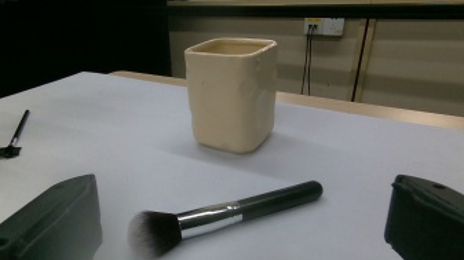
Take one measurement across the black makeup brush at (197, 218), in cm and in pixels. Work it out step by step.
Actual size ~ 16.1 cm
Endpoints: (130, 241), (313, 180)
Apparent size = sqrt((313 - 130)**2 + (241 - 180)**2) = 193 px
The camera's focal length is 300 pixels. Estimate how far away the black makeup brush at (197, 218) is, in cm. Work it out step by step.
Depth = focal length * actual size / apparent size = 300 * 16.1 / 193 = 25.0 cm
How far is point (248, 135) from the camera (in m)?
0.319
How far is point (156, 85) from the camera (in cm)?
57.2
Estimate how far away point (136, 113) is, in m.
0.461
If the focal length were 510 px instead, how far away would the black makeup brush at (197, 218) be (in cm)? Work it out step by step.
Depth = focal length * actual size / apparent size = 510 * 16.1 / 193 = 42.5 cm
